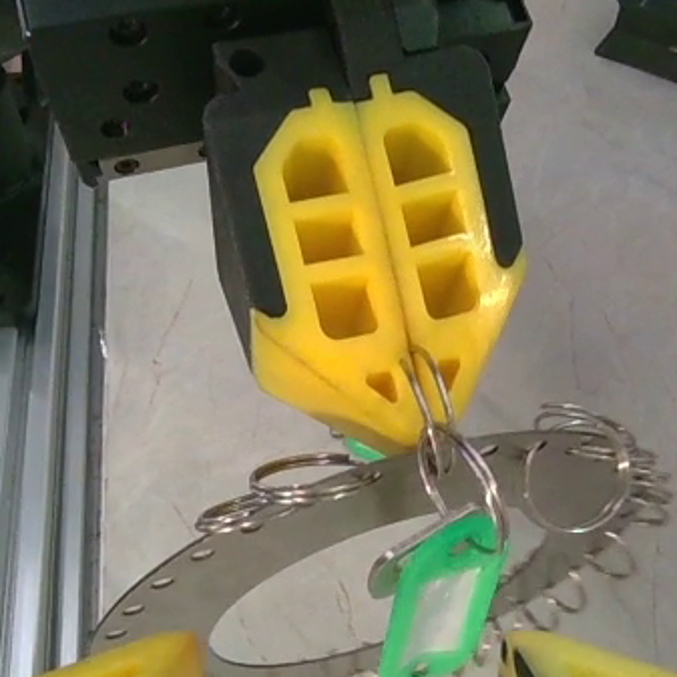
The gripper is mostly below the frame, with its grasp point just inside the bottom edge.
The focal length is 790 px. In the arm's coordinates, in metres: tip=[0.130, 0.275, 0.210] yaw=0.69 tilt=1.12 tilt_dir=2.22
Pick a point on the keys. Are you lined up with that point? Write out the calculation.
Keys: pixel (442, 617)
Going straight down, the gripper lands: below the picture
Gap right in the picture ≈ 0.021 m
Gap up in the picture ≈ 0.023 m
Picture right, in the arm's axes = (cos(yaw), sin(yaw)) = (cos(0.69), sin(0.69)) = (0.771, 0.637)
Picture up, in the arm's axes = (-sin(yaw), cos(yaw)) = (-0.637, 0.771)
Move = gap right · picture right + gap up · picture up = 0.021 · (0.771, 0.637) + 0.023 · (-0.637, 0.771) = (0.002, 0.031) m
Goal = tip + move = (0.130, 0.275) + (0.002, 0.031) = (0.132, 0.306) m
Length of the move = √(0.002² + 0.031²) = 0.031 m
Lined up (within 0.02 m)? 0.031 ≥ 0.02, so no
